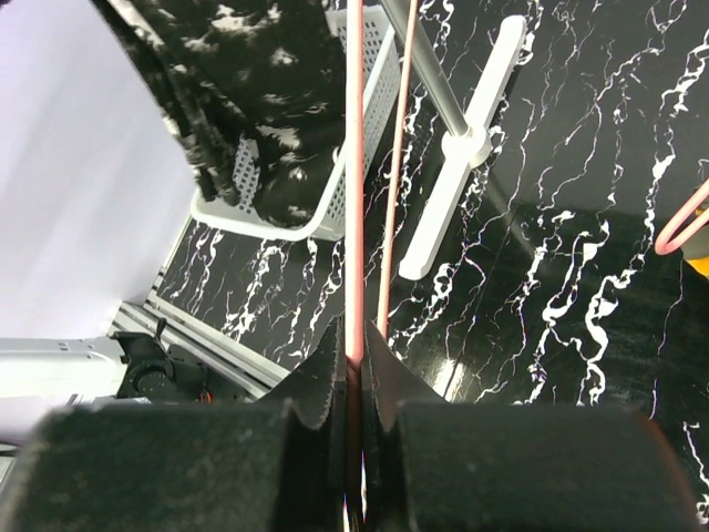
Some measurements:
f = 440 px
Based on this photo, what's the distance between pixel 39,358 and pixel 328,295?
a: 34.1 centimetres
b: 8.4 centimetres
c: 17.0 centimetres
d: 4.2 centimetres

a

how far apart pixel 63,390 and pixel 612,215
a: 19.3 centimetres
b: 63.5 centimetres
c: 28.7 centimetres
d: 42.7 centimetres

b

what is distance of pixel 30,180 to the camera
a: 69.2 centimetres
b: 39.4 centimetres
c: 22.4 centimetres

a

Do you think pixel 328,295 or pixel 612,215 is closer to the camera?
a: pixel 328,295
b: pixel 612,215

b

